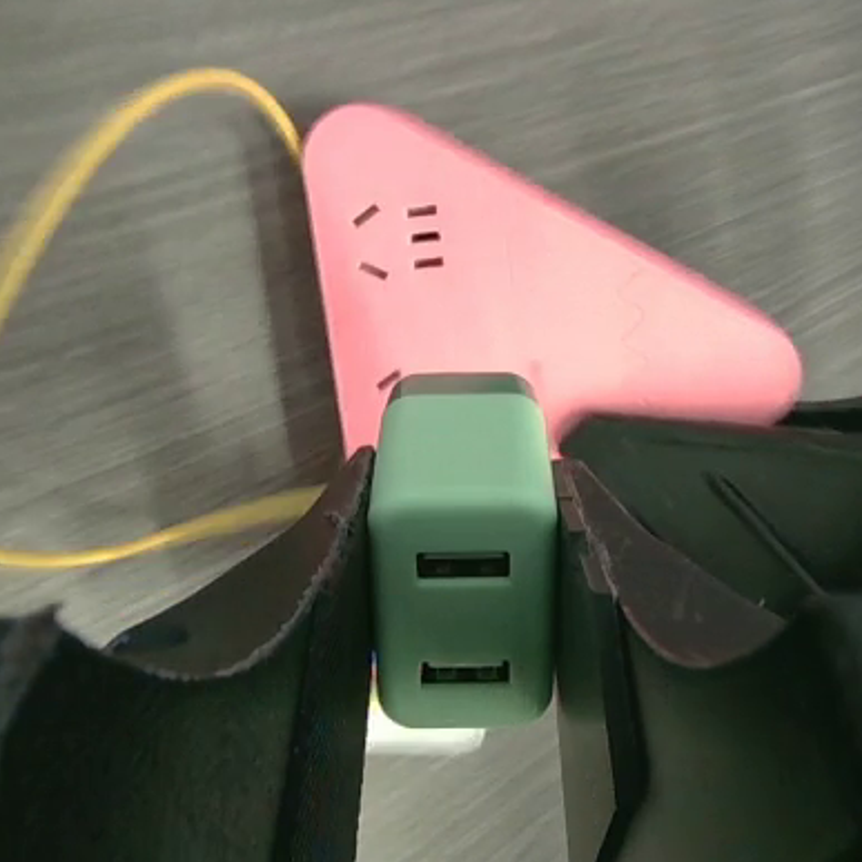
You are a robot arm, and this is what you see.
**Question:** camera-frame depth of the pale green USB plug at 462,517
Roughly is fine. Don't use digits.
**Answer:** One hundred sixteen millimetres.

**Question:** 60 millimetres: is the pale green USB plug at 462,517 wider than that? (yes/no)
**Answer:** No.

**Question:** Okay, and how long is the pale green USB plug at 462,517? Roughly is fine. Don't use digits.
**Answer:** Fifty-five millimetres.

